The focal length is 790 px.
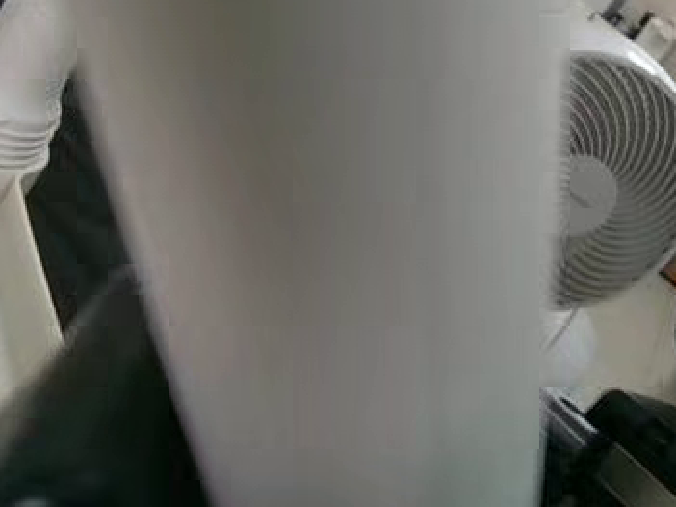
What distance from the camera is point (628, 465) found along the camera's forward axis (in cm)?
13.3

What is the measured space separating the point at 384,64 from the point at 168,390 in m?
0.031

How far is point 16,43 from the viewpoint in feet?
1.076

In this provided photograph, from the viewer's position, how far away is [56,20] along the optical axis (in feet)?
1.076

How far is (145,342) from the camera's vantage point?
0.214ft

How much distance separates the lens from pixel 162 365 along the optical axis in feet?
0.210

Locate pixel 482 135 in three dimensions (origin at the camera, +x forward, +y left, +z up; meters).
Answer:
(0.055, -0.010, 0.008)

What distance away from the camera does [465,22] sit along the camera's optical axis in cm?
5.0

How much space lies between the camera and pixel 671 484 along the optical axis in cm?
12.8

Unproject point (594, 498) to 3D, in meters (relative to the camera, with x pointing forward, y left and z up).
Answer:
(0.132, -0.044, -0.041)

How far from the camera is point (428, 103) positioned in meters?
0.052

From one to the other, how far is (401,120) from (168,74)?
0.016 m

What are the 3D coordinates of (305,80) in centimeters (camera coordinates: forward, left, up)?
(5.0, 0.2, 1.1)

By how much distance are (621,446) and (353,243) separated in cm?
9.9

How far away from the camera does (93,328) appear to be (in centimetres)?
6.6

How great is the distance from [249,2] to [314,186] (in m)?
0.013

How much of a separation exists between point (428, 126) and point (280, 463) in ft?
0.091

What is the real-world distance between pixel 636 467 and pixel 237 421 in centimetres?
9.6
